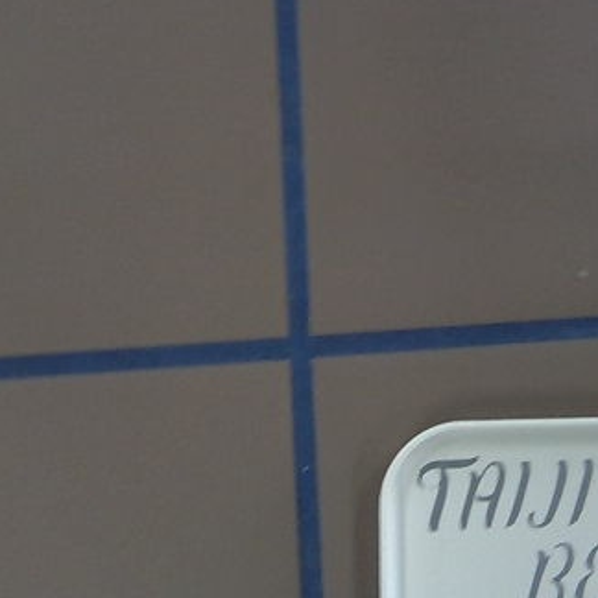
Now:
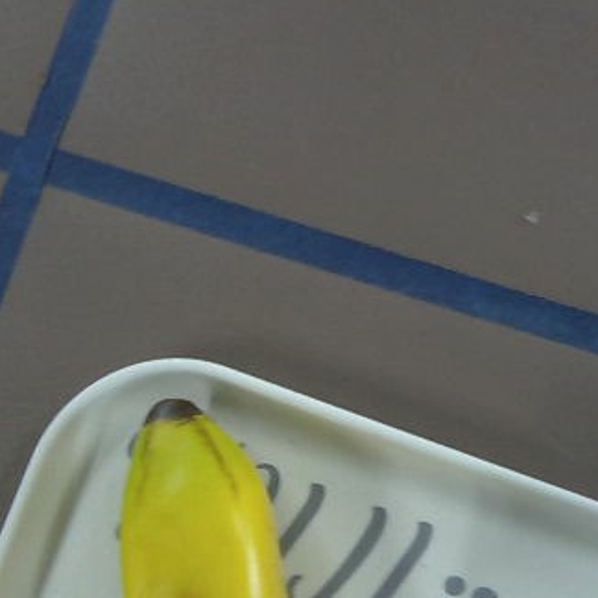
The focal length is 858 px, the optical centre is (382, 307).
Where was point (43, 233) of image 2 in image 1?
[322, 385]
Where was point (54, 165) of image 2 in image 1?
[311, 345]
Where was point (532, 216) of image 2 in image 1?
[583, 273]
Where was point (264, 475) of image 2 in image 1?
[495, 469]
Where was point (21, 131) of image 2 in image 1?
[285, 334]
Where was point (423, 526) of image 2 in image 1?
[587, 462]
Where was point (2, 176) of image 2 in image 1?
[286, 362]
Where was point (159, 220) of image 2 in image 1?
[382, 353]
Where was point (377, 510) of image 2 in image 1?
[560, 462]
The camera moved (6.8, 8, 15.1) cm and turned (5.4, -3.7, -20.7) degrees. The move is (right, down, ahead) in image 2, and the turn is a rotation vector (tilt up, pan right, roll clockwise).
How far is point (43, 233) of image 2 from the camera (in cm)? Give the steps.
Match in image 1: (322, 385)
Lens distortion: small
With the camera's turn undone = (322, 385) rotated by (-5.4, 3.7, 20.7) degrees = (338, 449)
Disparity in x = 338 - 43 = 295 px
Pixels from centre = 338 - 382 = -44 px
Depth = (focal length · move right - pixels from centre · move ahead) / disparity = (858 · 6.8 - (-44) · 15.1) / 295 = (5834.4 - (-664.4)) / 295 = 6498.8 / 295 = 22.0 cm
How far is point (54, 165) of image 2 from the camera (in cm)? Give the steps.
Match in image 1: (311, 345)
Lens distortion: small
With the camera's turn undone = (311, 345) rotated by (-5.4, 3.7, 20.7) degrees = (342, 407)
Disparity in x = 342 - 54 = 288 px
Pixels from centre = 342 - 382 = -40 px
Depth = (focal length · move right - pixels from centre · move ahead) / disparity = (858 · 6.8 - (-40) · 15.1) / 288 = (5834.4 - (-604)) / 288 = 6438.4 / 288 = 22.4 cm
